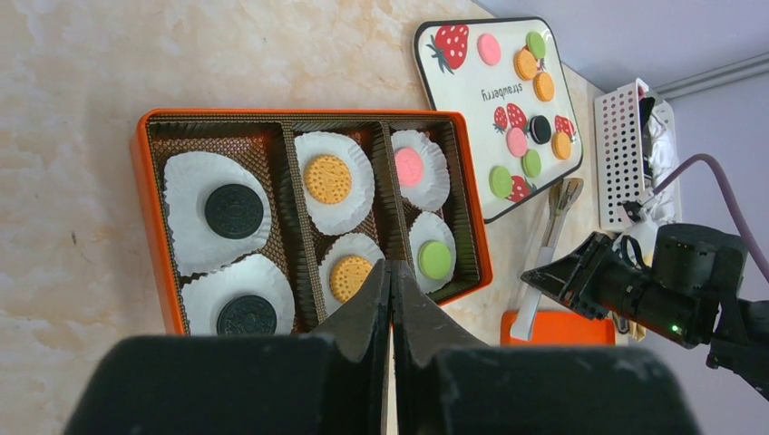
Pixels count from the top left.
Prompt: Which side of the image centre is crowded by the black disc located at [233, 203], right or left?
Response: left

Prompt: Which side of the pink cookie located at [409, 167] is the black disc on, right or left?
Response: left

